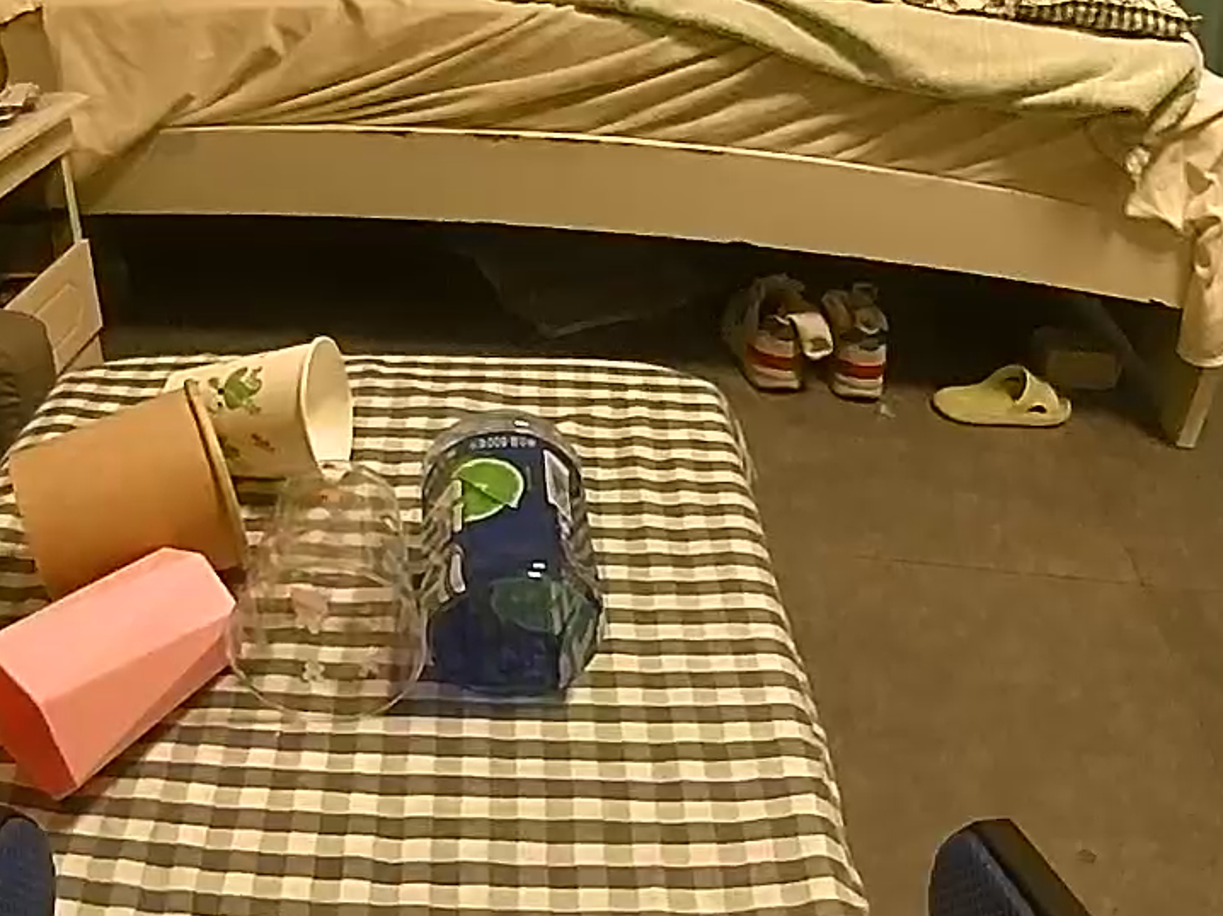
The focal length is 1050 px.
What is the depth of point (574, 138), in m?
1.384
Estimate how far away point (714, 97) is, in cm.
132.9
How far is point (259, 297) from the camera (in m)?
1.809
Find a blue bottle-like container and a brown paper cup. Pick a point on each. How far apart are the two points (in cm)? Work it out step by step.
Blue bottle-like container: pixel (513, 589), depth ≈ 38.2 cm
Brown paper cup: pixel (135, 482), depth ≈ 40.9 cm
Offset across the image ≈ 15.8 cm
Depth offset = 40.9 - 38.2 = 2.7 cm
Total distance = sqrt(offset across the image^2 + depth offset^2) = sqrt(15.8^2 + 2.7^2) = 16.0 cm
